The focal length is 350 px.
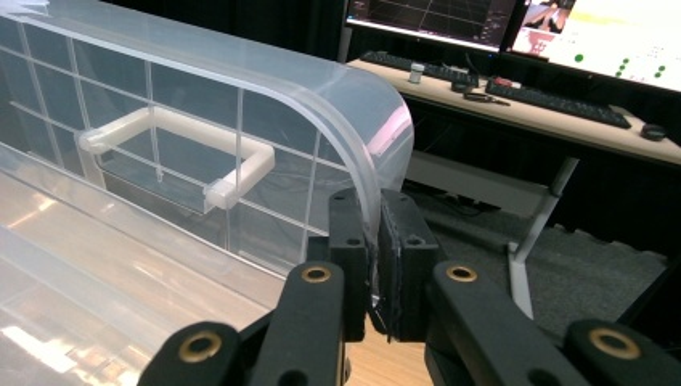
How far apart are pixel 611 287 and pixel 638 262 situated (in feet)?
1.174

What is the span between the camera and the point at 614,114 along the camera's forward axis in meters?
1.158

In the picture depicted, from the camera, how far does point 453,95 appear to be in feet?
3.464

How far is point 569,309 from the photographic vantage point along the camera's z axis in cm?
141.9

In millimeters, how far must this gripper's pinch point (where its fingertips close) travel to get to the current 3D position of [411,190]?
1974

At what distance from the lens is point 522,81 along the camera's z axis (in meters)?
1.372

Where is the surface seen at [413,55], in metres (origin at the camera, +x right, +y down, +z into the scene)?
(0.310, -0.579, 1.467)

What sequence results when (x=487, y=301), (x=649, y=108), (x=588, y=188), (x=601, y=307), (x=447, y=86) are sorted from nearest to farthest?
(x=487, y=301)
(x=447, y=86)
(x=649, y=108)
(x=601, y=307)
(x=588, y=188)

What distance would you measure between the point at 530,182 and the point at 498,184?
0.131 m

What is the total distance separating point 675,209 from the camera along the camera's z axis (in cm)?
167.6

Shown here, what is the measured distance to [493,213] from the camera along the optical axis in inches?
77.60

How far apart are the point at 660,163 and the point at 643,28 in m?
0.572

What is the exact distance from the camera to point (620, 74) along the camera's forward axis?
1.208 meters

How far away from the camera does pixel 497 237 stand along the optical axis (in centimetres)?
177.6

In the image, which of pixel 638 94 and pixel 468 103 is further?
pixel 638 94

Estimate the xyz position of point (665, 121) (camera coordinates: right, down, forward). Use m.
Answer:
(1.251, -0.275, 1.333)

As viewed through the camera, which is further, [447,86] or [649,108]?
[649,108]

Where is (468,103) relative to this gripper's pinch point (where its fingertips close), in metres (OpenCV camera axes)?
(0.364, -0.265, 0.899)

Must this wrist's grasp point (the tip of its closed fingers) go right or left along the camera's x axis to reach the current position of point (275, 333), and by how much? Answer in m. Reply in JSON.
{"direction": "left", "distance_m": 0.019}

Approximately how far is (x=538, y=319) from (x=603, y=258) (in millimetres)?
715

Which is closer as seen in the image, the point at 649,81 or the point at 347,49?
the point at 649,81

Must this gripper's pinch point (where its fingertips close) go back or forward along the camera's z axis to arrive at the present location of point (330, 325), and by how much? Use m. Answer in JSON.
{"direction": "back", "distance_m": 0.054}

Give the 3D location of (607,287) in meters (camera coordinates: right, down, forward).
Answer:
(1.223, 0.429, 1.580)

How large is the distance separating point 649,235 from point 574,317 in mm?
803

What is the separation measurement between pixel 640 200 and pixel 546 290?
73.1cm

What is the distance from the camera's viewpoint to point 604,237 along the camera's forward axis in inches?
72.89

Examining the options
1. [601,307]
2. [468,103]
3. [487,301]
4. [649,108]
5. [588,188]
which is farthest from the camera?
[588,188]
